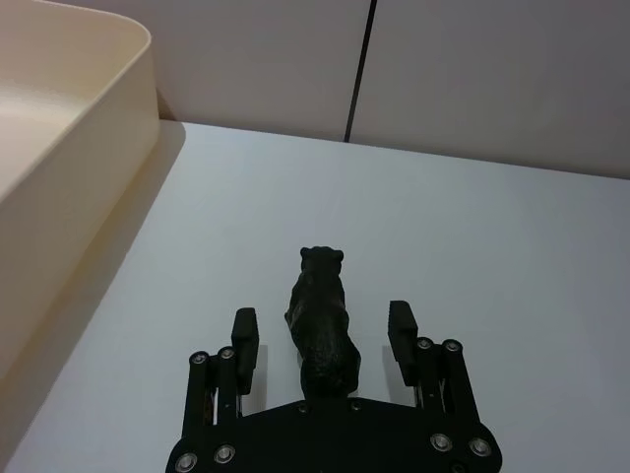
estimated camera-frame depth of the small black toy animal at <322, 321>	15.9 centimetres
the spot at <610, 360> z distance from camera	22.9 centimetres
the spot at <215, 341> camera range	20.6 centimetres
